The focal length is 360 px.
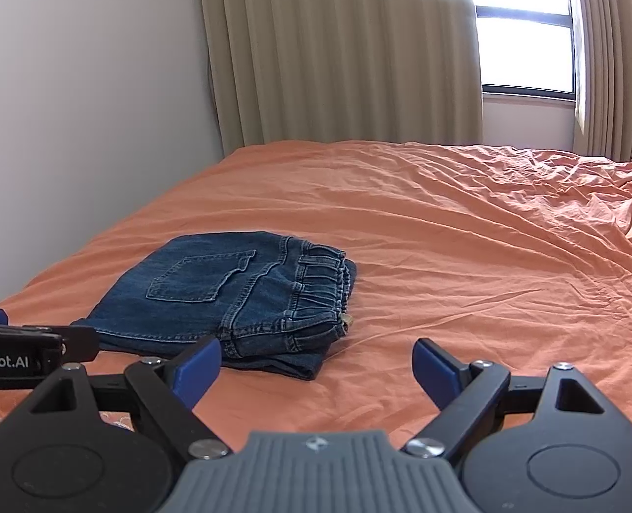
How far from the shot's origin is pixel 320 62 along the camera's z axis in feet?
5.296

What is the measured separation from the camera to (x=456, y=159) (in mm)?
987

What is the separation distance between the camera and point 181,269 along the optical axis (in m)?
0.492

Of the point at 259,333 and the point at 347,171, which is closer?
the point at 259,333

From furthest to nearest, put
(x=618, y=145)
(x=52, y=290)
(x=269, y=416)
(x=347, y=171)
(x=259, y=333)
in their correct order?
(x=618, y=145)
(x=347, y=171)
(x=52, y=290)
(x=259, y=333)
(x=269, y=416)

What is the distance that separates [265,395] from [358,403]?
8.6 cm

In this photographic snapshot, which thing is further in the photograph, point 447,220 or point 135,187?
point 135,187

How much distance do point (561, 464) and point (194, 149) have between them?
74.54 inches

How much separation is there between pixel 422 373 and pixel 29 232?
3.946 feet

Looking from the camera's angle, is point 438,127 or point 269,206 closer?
point 269,206

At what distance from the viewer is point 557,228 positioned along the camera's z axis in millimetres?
558

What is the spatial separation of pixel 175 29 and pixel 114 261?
1.441 metres

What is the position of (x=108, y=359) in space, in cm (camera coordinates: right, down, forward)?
(-23.9, 11.9, 36.2)

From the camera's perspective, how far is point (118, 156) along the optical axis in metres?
1.239

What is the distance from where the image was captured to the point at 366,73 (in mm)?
1585

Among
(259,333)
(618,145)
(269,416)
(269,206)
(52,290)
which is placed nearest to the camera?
(269,416)

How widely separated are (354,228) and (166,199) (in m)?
0.475

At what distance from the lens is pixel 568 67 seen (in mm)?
1455

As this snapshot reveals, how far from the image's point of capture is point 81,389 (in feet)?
0.229

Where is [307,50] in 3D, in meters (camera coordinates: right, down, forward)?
(-0.045, -1.018, 1.603)

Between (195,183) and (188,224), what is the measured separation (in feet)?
0.901

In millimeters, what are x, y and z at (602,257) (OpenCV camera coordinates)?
(463, 3, 460)

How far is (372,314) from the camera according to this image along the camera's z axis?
1.386 ft
